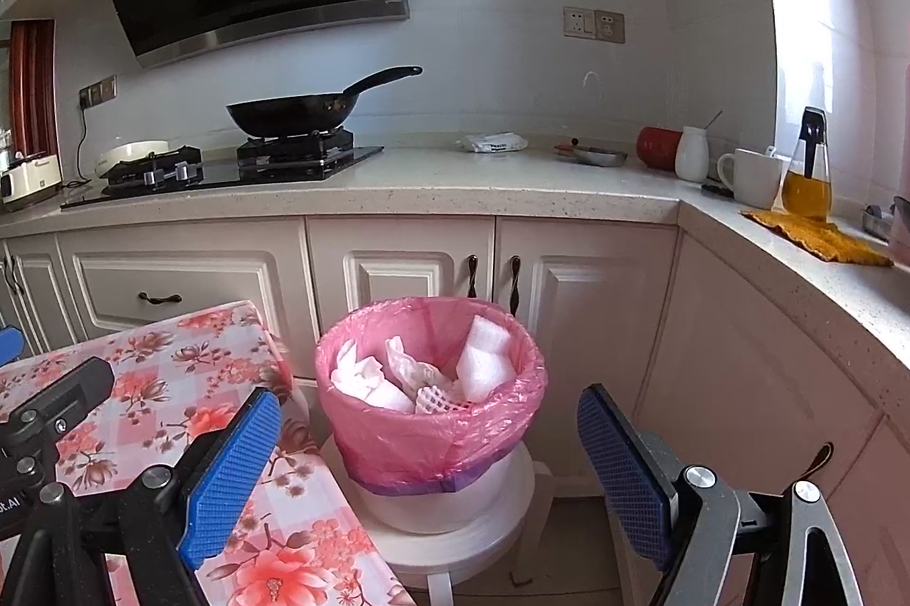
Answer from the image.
Input: To centre the black wok in the shot, which way should the camera pan, left or right?
Output: Left.
Input: Where would the black wok land, top or bottom, once the image is given a quarter-turn counterclockwise?
Output: Bottom.
